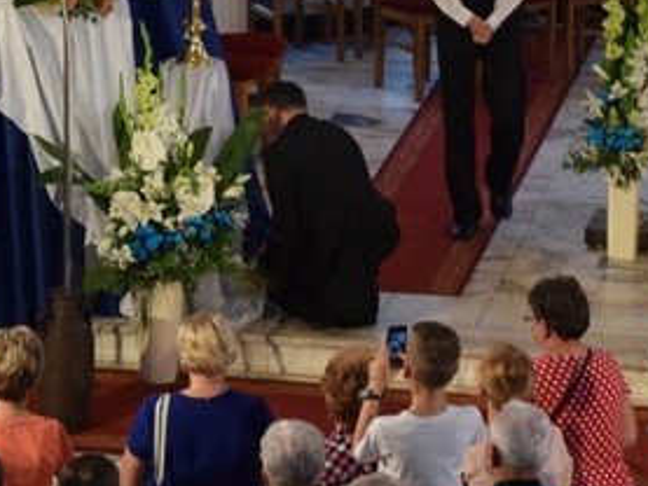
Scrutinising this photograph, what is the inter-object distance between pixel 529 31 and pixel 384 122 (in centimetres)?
205

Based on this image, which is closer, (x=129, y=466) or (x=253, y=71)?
(x=129, y=466)

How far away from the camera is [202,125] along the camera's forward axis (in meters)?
9.31

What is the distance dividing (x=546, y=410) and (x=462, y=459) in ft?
1.24

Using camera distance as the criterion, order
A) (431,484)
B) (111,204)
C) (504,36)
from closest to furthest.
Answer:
(431,484)
(111,204)
(504,36)

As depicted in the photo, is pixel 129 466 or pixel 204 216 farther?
pixel 204 216

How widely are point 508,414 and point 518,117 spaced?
5.02m

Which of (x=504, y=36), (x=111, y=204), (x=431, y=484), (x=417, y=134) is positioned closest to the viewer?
(x=431, y=484)

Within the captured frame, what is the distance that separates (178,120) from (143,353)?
34.7 inches

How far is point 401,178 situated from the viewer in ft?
37.4

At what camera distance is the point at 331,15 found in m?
14.7

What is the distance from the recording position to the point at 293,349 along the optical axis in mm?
9165

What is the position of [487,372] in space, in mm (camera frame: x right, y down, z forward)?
(396, 314, 6050)

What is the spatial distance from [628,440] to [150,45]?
3340 mm

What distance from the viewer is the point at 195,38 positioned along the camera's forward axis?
9.35 metres

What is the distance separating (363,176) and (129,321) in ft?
3.42

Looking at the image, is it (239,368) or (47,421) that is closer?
(47,421)

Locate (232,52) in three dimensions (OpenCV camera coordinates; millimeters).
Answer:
(-421, -881, 11396)

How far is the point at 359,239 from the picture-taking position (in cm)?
915

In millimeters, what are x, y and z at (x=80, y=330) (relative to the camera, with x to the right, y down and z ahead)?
(-843, 305, 8552)

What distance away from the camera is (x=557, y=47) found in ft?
46.2

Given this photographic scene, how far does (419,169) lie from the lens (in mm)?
11546

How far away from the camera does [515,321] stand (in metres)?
9.41
